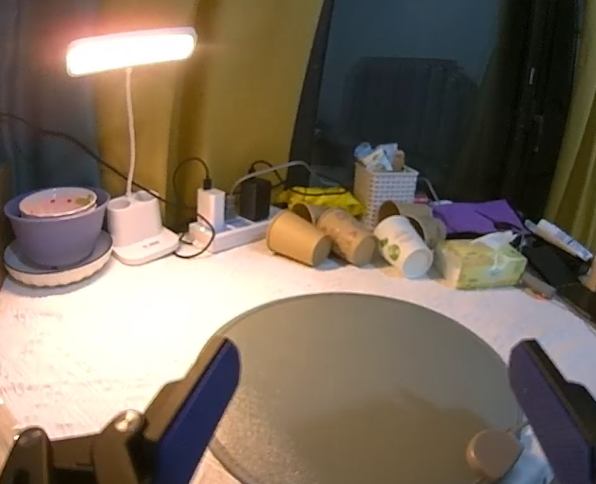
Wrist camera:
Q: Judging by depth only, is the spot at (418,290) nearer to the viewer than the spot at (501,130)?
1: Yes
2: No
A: 1
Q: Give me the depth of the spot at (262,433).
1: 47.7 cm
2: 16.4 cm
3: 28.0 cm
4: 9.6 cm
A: 3
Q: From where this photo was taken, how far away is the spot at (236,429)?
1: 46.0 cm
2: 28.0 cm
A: 2
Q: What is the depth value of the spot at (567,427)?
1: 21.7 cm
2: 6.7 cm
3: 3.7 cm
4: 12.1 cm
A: 2
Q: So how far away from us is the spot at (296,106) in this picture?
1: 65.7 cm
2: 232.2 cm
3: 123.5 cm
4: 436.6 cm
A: 1
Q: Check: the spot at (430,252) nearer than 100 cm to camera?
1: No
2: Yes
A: 2
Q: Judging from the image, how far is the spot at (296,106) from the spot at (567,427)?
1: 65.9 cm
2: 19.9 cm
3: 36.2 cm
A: 1
